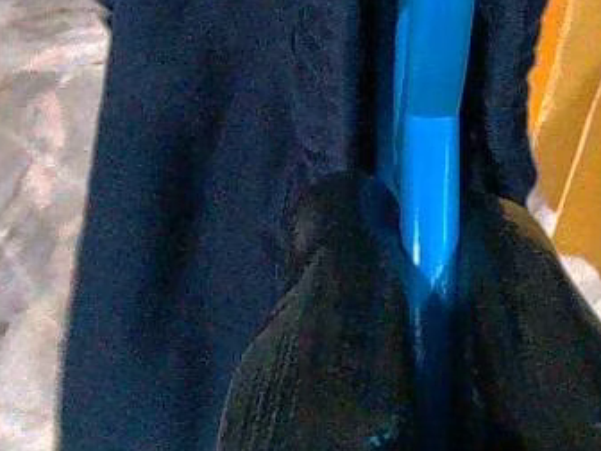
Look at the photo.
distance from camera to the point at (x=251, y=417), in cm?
6.3
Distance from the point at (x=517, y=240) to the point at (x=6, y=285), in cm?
114.5
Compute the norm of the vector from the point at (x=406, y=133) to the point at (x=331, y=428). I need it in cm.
3.5
